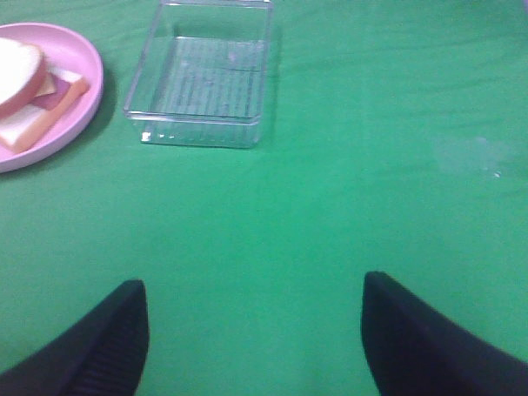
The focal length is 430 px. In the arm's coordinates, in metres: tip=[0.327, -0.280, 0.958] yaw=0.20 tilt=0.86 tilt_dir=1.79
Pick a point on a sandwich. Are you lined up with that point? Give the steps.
Sandwich: pixel (10, 90)
Where the gripper would land, going straight down: (248, 385)
Gap right in the picture ~ -0.228 m
Gap up in the picture ~ 0.259 m
Picture right, in the arm's axes = (cos(yaw), sin(yaw)) = (cos(0.20), sin(0.20)) = (0.980, 0.199)
Picture up, in the arm's axes = (-sin(yaw), cos(yaw)) = (-0.199, 0.980)
Move = gap right * picture right + gap up * picture up = -0.228 * (0.980, 0.199) + 0.259 * (-0.199, 0.980) = (-0.275, 0.208) m
Target = tip + move = (0.327, -0.280) + (-0.275, 0.208) = (0.052, -0.072) m
Length of the move = sqrt((-0.275)**2 + 0.208**2) = 0.345 m
Lined up (within 0.02 m)? 0.345 >= 0.02, so no
